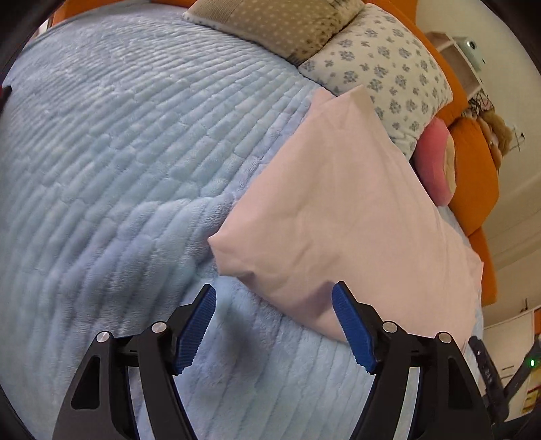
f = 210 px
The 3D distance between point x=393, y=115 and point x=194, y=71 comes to 46.8 centimeters.
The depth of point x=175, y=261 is 12.3 centimeters.
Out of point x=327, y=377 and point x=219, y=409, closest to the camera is point x=219, y=409.
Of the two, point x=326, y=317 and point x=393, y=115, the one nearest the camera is point x=326, y=317.
